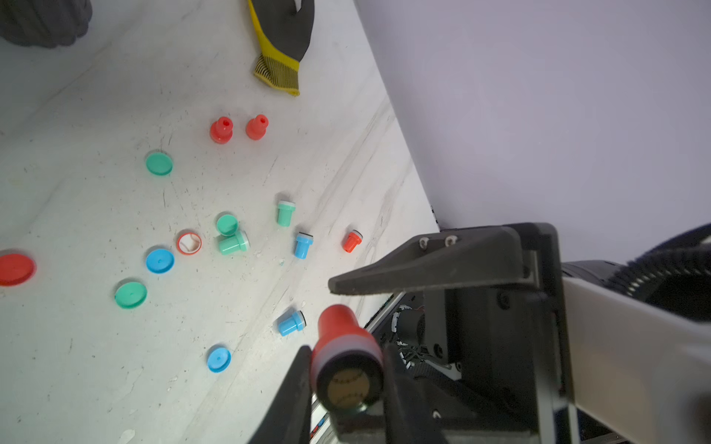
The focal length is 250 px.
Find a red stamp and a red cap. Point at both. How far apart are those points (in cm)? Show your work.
Red stamp: at (346, 361), depth ≈ 8.2 cm
Red cap: at (189, 242), depth ≈ 30.3 cm
Gap in the image plane ≈ 19.5 cm
Depth gap = 30.3 − 8.2 = 22.1 cm
Distance = √(gap in the image plane² + depth gap²) = √(19.5² + 22.1²) = 29.5 cm
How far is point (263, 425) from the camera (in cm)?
6.1
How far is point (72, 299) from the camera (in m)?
0.24
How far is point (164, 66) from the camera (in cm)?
31.5
